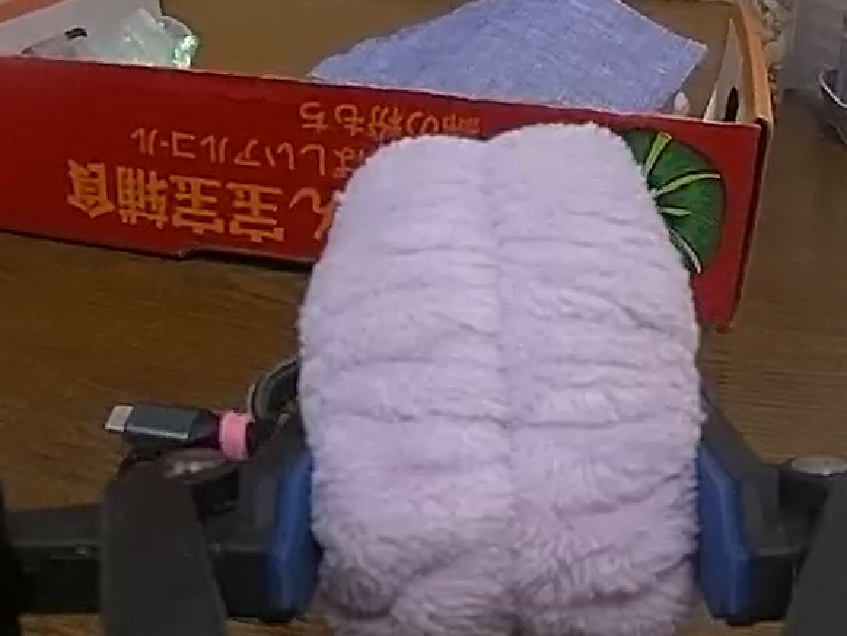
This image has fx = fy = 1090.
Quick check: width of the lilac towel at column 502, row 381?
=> My estimate is 4.4 cm.
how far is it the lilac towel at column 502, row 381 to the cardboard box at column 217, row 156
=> Close to 26.0 cm.
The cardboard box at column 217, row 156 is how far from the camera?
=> That's 35.4 cm.
